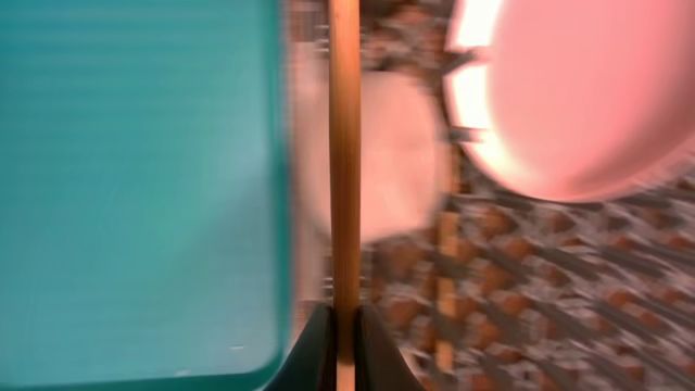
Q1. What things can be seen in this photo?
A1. There is a teal tray or box, a long thin stick, a pink round item, a pale rounded item, a brown patterned surface and the dark tips of a gripper.

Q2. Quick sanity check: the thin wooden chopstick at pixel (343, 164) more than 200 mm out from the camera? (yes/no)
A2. No.

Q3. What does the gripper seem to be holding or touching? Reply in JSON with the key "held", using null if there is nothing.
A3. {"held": "long thin brown stick"}

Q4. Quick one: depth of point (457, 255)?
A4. Approx. 323 mm.

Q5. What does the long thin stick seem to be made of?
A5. Probably wood

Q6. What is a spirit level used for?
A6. A spirit level is used to check whether a surface is perfectly horizontal or vertical.

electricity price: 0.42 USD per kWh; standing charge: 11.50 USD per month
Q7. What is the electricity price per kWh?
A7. The electricity price is 0.42 USD per kWh.

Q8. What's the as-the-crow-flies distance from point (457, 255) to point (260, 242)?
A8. Approx. 180 mm.

